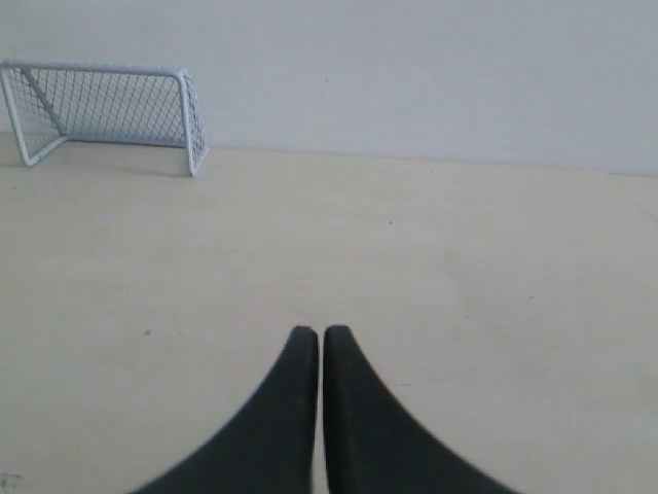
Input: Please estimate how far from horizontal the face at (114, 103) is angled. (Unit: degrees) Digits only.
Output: 80
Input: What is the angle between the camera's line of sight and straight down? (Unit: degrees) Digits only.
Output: 56
